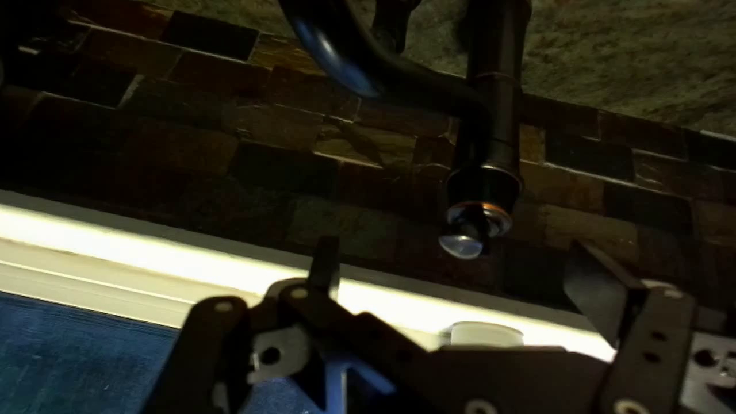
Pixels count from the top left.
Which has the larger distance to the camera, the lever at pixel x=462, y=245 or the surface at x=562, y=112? The surface at x=562, y=112
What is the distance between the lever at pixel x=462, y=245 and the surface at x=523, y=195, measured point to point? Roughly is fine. 6 in
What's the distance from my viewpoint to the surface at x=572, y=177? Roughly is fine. 17 in
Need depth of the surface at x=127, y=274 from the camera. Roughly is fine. 17 in
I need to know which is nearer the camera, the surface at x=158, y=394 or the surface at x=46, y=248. The surface at x=158, y=394
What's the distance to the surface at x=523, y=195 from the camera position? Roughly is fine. 17 in
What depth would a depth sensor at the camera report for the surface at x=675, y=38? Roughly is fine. 15 in
